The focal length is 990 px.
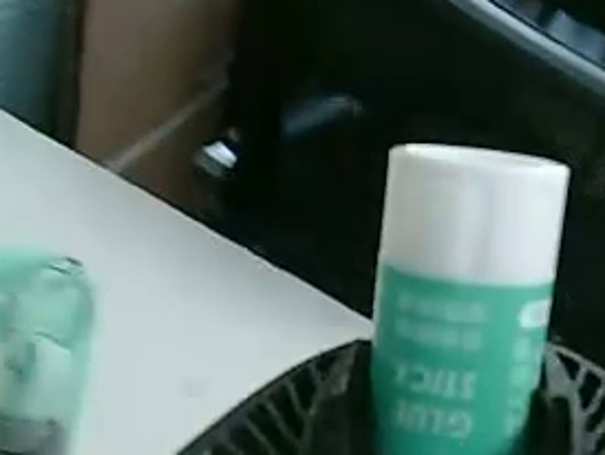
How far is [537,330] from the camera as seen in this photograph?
126 millimetres

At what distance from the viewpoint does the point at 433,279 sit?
12.3cm

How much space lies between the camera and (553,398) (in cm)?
12.4

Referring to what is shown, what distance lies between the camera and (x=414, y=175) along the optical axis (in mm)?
124

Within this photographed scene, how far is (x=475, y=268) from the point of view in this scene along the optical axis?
4.77 inches

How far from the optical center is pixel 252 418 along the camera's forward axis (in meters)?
0.12

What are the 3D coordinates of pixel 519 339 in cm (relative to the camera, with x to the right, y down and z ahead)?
(2.7, 1.4, 12.4)

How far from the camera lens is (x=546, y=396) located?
0.409 ft

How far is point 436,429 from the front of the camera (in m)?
0.12

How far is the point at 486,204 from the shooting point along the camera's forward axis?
0.395 ft

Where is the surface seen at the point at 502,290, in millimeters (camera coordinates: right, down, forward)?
(25, 8, 122)

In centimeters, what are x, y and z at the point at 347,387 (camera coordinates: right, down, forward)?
(0.5, 2.0, 12.2)
